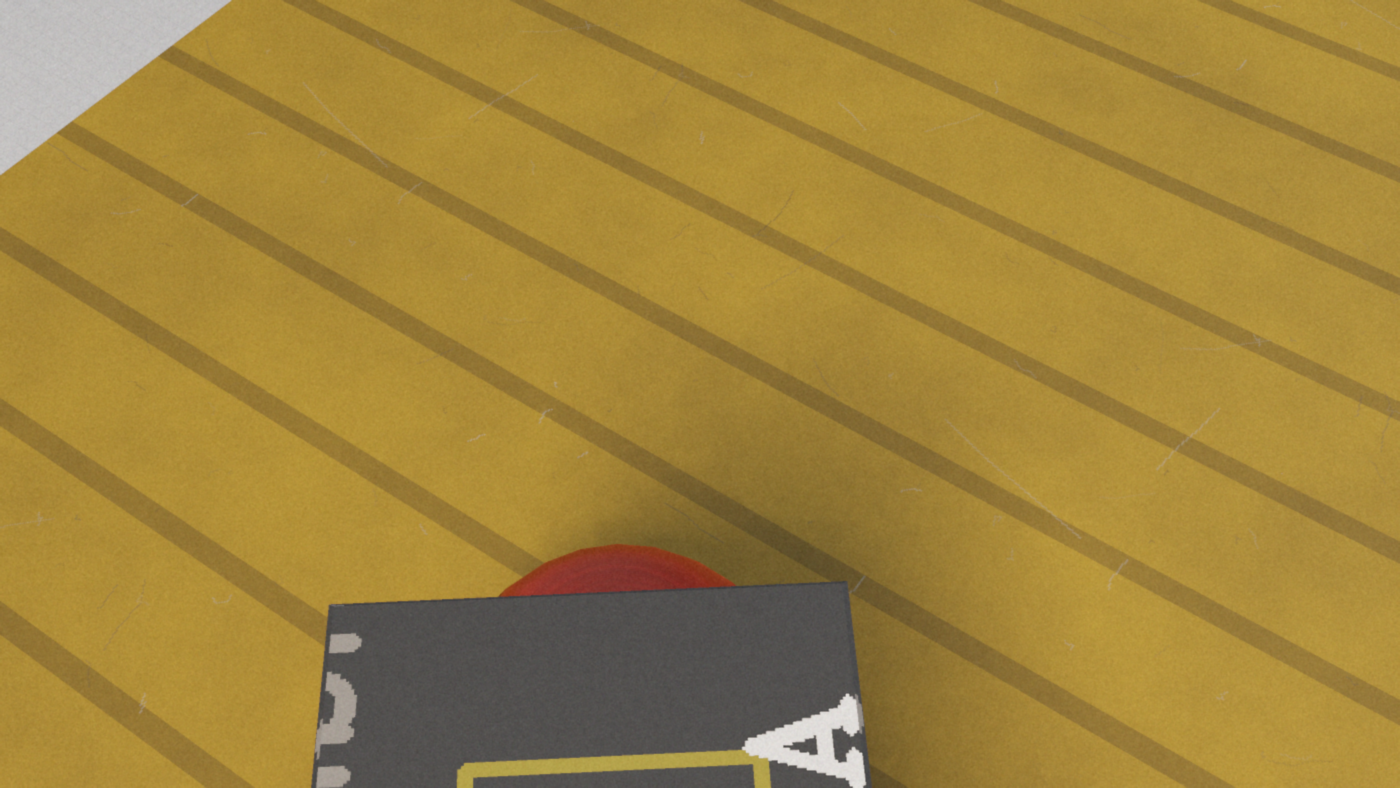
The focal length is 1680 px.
- estimated 3D distance, the surface at column 1100, row 521 to the surface at column 568, row 548: 5.1 inches
- estimated 3D distance, the surface at column 403, row 603 to the surface at column 1006, row 417: 9.9 inches
- estimated 3D distance, the surface at column 642, row 568 to the surface at column 1005, row 262: 7.0 inches
- the surface at column 1100, row 521 depth: 16.2 inches
- closer to viewer the surface at column 1005, row 262 vs the surface at column 642, row 568: the surface at column 642, row 568
- the surface at column 403, row 603 depth value: 8.2 inches
